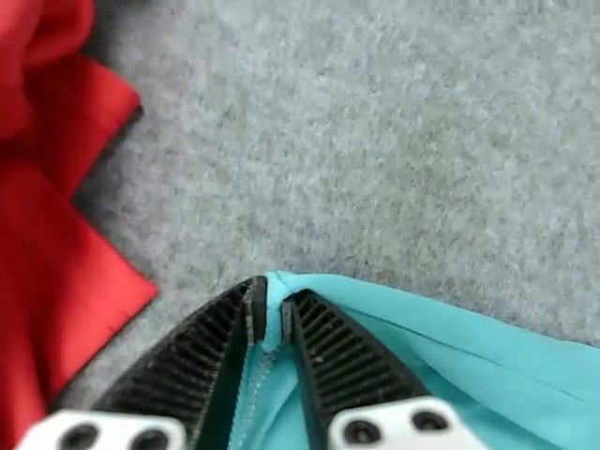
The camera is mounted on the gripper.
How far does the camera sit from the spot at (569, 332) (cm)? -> 17.4 centimeters
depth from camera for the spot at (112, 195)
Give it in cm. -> 14.9 centimeters
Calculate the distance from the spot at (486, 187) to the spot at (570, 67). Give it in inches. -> 2.9 inches
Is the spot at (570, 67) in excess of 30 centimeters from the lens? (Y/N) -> N
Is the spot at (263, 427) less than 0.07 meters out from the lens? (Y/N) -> N
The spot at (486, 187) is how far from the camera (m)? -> 0.176 meters
